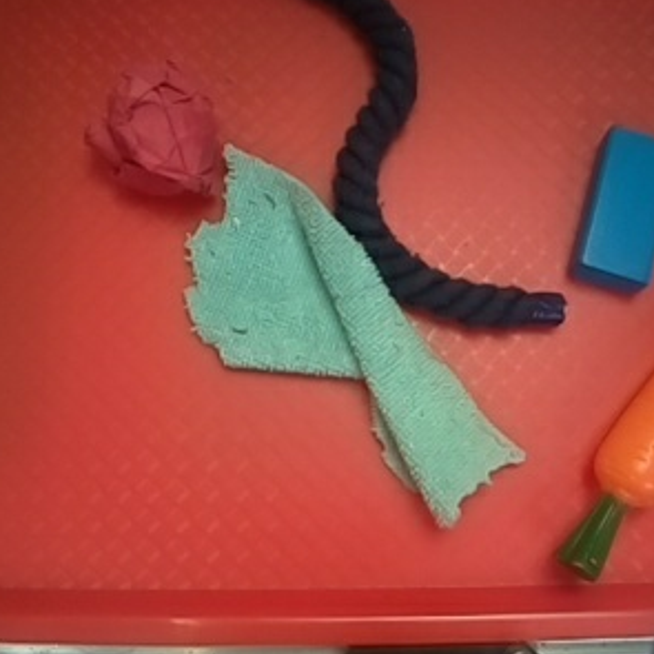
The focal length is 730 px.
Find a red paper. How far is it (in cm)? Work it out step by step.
Pixel: (158, 127)
Edges: (116, 91), (215, 196)
Apparent size = √((215 − 116)² + (196 − 91)²) = 144 px
Actual size ≈ 5.0 cm
Depth = focal length × actual size ÷ apparent size = 730 × 5.0 ÷ 144 = 25.3 cm
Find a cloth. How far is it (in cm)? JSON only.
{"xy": [340, 333], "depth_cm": 27.8}
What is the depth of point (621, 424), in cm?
27.1
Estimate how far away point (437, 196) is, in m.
0.291
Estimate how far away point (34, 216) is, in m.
0.288
